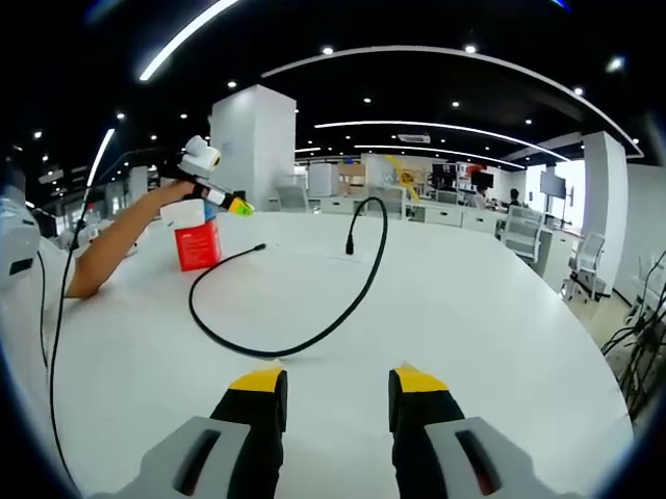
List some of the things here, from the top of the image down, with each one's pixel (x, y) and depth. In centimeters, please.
- computer monitor: [444, 176], 407.2 cm
- computer monitor: [483, 179], 415.6 cm
- white office chair: [443, 197], 362.1 cm
- white office chair: [394, 198], 212.2 cm
- white office chair: [290, 198], 256.1 cm
- white desk: [429, 211], 208.5 cm
- red box: [198, 247], 38.4 cm

